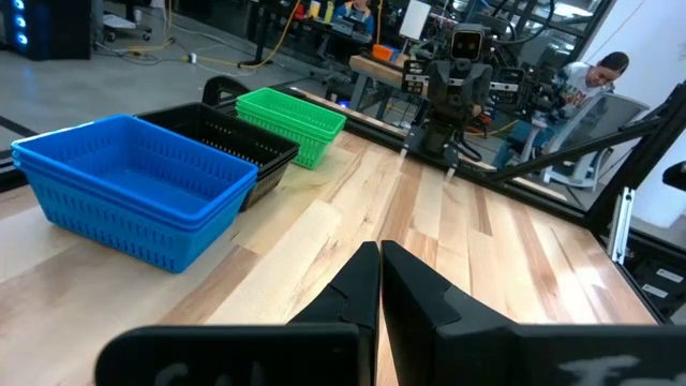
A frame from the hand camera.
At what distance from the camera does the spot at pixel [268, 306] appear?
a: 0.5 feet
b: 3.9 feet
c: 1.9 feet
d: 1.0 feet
d

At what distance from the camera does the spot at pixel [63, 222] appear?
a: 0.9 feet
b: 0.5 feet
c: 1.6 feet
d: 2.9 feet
a

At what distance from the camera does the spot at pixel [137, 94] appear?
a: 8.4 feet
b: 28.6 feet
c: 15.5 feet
a

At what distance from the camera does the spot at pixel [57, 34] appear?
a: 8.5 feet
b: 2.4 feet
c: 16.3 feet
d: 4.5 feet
a

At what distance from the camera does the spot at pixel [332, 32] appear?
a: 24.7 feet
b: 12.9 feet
b

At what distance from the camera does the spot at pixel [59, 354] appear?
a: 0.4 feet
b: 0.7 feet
b

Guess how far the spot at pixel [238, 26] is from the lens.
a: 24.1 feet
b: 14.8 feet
b

